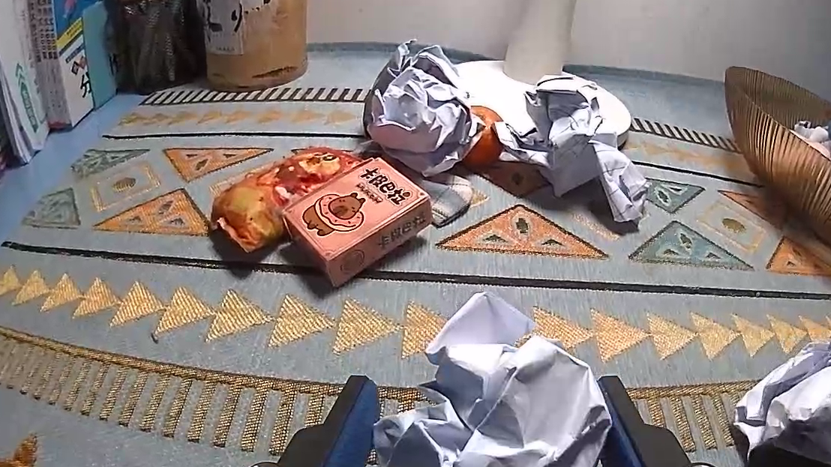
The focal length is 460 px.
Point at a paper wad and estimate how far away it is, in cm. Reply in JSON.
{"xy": [497, 419], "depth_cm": 8.9}
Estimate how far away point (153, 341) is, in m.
0.152
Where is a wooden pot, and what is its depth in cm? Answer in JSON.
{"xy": [255, 18], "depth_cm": 29.4}
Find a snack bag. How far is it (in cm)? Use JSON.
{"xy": [261, 202], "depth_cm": 18.9}
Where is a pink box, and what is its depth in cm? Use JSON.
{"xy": [358, 217], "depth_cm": 19.1}
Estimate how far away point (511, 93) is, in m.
0.337
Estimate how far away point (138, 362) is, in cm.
14.3
